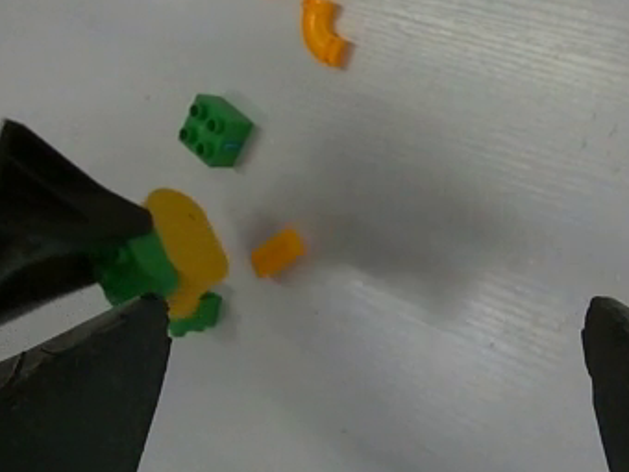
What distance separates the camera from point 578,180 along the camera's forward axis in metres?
0.319

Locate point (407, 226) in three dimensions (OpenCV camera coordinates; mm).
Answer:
(49, -5, 374)

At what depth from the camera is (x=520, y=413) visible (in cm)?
34.4

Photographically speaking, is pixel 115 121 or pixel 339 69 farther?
pixel 115 121

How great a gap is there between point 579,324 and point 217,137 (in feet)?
0.738

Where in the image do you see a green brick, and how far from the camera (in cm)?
(215, 132), 42.0 cm

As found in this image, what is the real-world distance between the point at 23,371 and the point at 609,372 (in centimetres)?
9.5

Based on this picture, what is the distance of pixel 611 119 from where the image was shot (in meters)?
0.308

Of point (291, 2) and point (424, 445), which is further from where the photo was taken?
point (291, 2)

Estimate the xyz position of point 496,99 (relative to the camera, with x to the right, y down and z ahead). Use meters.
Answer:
(0.087, -0.066, 0.339)

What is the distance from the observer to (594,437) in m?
0.323

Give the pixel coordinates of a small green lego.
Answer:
(204, 315)

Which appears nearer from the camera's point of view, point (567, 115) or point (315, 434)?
point (567, 115)

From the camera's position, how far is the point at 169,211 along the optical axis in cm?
37.7

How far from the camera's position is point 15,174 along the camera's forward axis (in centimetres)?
31.3

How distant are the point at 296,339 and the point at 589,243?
0.589 feet

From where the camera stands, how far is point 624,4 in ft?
0.985

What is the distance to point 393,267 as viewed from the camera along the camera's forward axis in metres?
0.381

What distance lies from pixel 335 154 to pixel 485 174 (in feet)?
0.294
